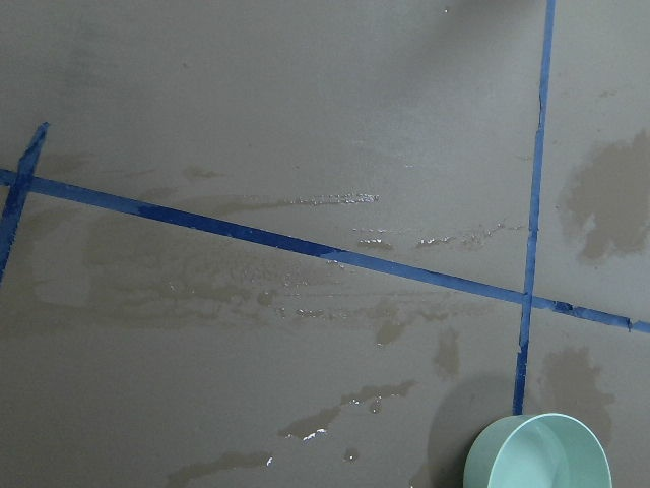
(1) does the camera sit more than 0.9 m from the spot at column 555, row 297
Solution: no
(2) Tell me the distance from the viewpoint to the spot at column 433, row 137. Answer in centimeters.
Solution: 40.0 cm
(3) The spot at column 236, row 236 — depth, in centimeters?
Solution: 33.3 cm
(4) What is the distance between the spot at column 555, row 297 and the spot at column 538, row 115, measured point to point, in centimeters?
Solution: 17.0 cm
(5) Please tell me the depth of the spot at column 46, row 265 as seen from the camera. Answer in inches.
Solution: 11.4 in
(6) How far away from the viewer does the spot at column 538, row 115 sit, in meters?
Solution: 0.444 m
